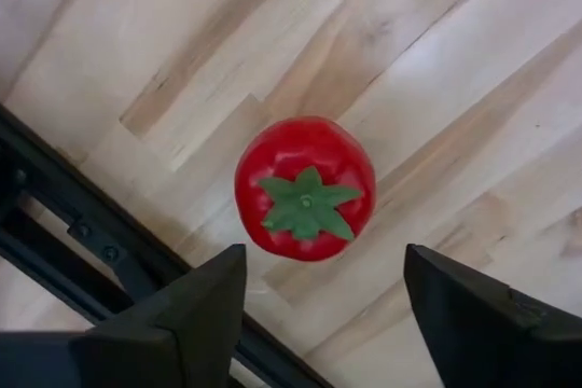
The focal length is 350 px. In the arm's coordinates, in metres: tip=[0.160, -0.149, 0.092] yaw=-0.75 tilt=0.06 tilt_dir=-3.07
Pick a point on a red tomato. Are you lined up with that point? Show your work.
Red tomato: pixel (305, 179)
Where the gripper would land: (323, 204)
Error right in the picture: about -0.007 m
Error up in the picture: about 0.011 m
Picture right, in the arm's axes = (cos(yaw), sin(yaw)) = (cos(-0.75), sin(-0.75)) = (0.732, -0.682)
Picture up, in the arm's axes = (-sin(yaw), cos(yaw)) = (0.682, 0.732)
Move = error right * picture right + error up * picture up = -0.007 * (0.732, -0.682) + 0.011 * (0.682, 0.732) = (0.002, 0.013) m
Target = tip + move = (0.160, -0.149) + (0.002, 0.013) = (0.162, -0.136) m
Distance to move = sqrt(0.002^2 + 0.013^2) = 0.013 m
Lined up (within 0.02 m)? 0.013 < 0.02, so yes
